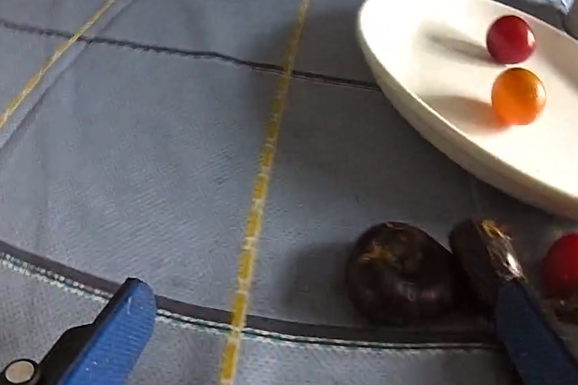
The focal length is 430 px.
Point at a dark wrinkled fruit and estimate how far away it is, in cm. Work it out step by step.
Location: (398, 270)
Edges: (346, 273), (453, 273)
Size in pixels = 453 − 346 = 107 px
Real size ≈ 4.1 cm
Distance from the camera = focal length × real size / size in pixels = 430 × 4.1 / 107 = 16.5 cm
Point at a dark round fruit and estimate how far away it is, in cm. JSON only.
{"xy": [509, 39], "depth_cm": 30.3}
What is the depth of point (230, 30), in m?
0.292
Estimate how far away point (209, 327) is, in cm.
14.2
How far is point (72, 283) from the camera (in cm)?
14.1
